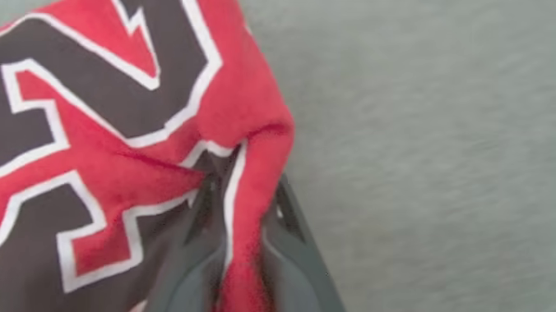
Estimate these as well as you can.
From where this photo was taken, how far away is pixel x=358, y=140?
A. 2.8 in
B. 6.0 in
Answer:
B. 6.0 in
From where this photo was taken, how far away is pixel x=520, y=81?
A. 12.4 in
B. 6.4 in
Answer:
B. 6.4 in
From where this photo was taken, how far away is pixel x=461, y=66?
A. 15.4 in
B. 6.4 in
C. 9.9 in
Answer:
B. 6.4 in
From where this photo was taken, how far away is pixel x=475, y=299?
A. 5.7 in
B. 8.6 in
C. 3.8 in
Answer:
A. 5.7 in
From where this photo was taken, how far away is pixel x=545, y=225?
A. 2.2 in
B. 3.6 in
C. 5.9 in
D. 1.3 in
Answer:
C. 5.9 in
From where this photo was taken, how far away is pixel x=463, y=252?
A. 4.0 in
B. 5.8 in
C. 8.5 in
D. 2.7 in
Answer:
B. 5.8 in
